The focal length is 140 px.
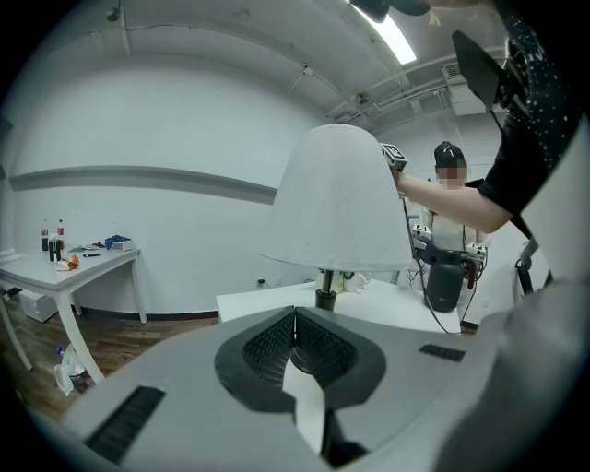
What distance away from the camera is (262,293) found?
0.494 m

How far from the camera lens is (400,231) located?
0.389 ft

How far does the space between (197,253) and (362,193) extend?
4.943ft

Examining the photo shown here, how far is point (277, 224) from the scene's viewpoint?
0.473ft

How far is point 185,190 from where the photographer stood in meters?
1.101

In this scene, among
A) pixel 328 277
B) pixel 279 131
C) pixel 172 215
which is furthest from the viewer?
pixel 279 131

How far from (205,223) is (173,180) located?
0.531m

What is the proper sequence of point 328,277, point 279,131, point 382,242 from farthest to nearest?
point 279,131, point 328,277, point 382,242

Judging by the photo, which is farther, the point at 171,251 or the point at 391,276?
the point at 391,276

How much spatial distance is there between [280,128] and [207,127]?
84.4 centimetres

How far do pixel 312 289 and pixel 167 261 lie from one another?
4.499 feet

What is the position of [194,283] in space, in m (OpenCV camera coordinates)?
(-1.010, 0.469, 1.204)

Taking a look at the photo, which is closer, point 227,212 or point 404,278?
point 227,212

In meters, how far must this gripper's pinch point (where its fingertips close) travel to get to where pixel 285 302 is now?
0.367

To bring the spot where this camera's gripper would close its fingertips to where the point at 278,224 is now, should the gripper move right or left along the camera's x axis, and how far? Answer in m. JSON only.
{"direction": "left", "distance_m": 0.024}

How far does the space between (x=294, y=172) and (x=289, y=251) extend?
92 millimetres

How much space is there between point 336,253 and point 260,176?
4.884 ft

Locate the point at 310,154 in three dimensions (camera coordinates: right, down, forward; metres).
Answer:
(0.018, -0.095, 0.145)

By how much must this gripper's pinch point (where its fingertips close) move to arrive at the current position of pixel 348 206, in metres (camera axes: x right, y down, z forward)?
(0.039, -0.081, 0.005)

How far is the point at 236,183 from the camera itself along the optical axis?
136.6cm

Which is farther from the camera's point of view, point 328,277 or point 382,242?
point 328,277

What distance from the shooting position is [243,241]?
57.64 inches

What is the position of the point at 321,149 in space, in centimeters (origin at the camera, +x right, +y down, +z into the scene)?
(3.0, -9.7, 13.8)

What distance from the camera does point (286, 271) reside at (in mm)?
1793

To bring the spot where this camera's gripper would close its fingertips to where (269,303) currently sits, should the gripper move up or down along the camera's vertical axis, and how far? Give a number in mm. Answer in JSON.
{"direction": "down", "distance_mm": 162}

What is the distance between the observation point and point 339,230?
0.362 feet

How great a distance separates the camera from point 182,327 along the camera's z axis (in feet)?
3.313
